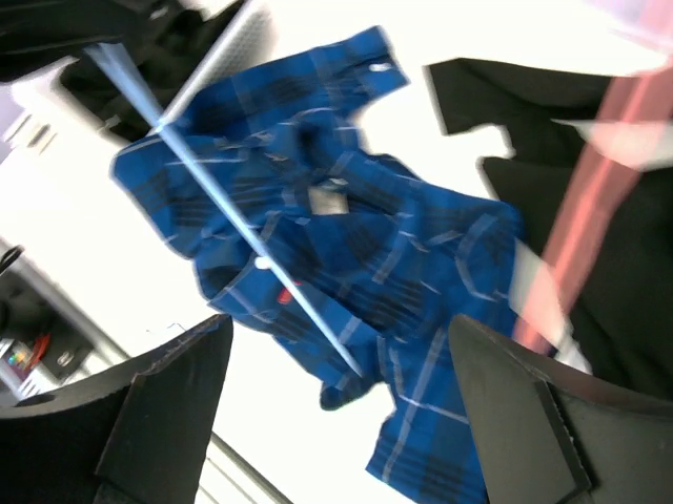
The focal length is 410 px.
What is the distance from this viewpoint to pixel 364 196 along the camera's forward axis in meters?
0.47

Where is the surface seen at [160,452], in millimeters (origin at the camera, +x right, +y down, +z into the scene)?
(-39, 43, 89)

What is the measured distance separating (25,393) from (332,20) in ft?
2.23

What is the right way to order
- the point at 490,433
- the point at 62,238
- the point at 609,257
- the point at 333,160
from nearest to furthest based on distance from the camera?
the point at 490,433 < the point at 609,257 < the point at 333,160 < the point at 62,238

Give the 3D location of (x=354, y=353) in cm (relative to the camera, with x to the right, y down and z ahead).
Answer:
(1.5, 10.4, 44.3)

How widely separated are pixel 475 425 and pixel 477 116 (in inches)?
19.25

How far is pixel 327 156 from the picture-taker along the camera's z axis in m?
0.48

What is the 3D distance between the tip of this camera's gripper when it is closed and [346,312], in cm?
27.1

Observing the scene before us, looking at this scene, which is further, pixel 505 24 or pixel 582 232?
pixel 505 24

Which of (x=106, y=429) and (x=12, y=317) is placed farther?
(x=12, y=317)

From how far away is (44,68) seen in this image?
0.620ft

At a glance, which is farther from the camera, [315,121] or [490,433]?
[315,121]

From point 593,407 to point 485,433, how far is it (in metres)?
0.05

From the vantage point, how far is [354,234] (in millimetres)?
437

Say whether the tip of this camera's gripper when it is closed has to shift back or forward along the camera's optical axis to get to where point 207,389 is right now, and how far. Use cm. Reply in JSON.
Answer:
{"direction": "back", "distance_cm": 2.9}

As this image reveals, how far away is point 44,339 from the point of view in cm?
56.4

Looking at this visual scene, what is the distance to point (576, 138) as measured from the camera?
1.564 ft

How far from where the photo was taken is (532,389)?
3.10 inches

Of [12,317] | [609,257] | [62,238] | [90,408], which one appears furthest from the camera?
[62,238]

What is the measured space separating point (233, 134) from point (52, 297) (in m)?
0.35

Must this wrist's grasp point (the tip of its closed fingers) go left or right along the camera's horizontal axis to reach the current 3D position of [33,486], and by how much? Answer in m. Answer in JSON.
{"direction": "left", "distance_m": 0.041}

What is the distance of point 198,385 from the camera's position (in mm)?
112

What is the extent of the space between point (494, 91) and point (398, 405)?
405 mm

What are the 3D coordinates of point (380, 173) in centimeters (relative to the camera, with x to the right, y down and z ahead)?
(4.4, -9.3, 46.5)

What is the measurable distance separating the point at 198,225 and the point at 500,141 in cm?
38.0

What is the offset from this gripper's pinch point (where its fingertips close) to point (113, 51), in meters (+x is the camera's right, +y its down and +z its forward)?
(-0.107, -0.118, 0.046)

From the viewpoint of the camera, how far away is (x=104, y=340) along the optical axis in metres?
0.55
